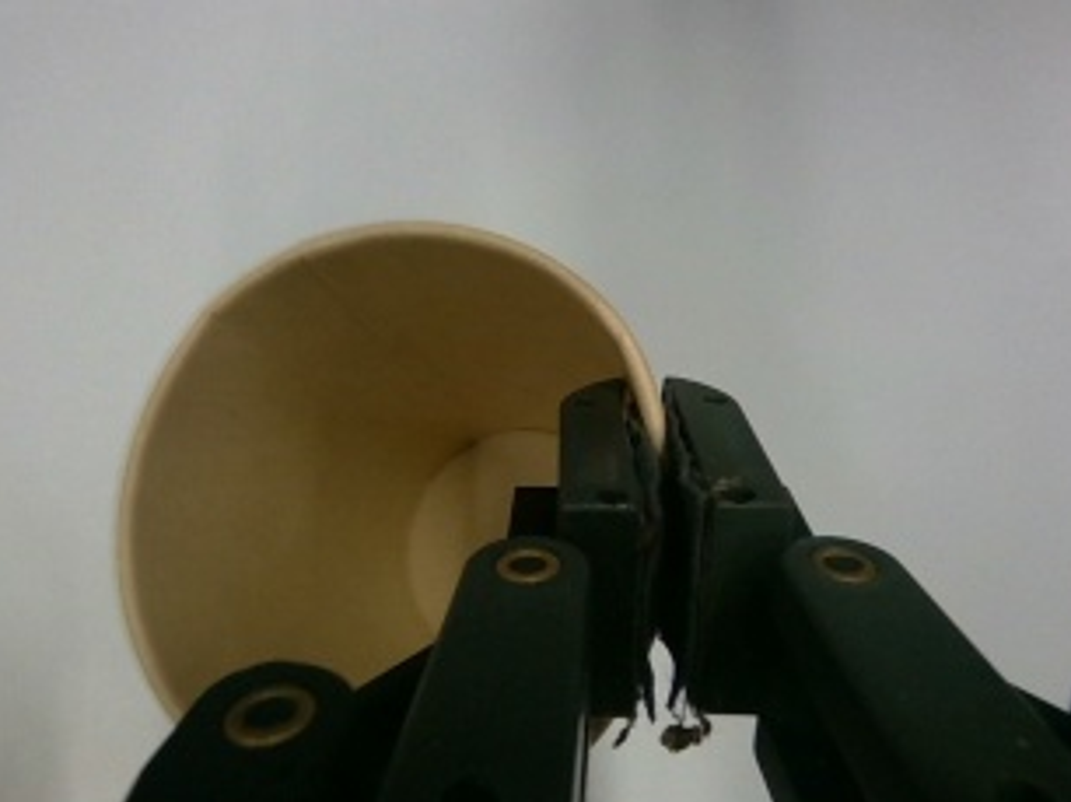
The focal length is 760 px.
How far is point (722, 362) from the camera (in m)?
0.183
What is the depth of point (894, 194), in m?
0.192
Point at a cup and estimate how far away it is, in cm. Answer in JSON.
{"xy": [337, 457], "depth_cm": 12.6}
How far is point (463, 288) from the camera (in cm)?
10.0
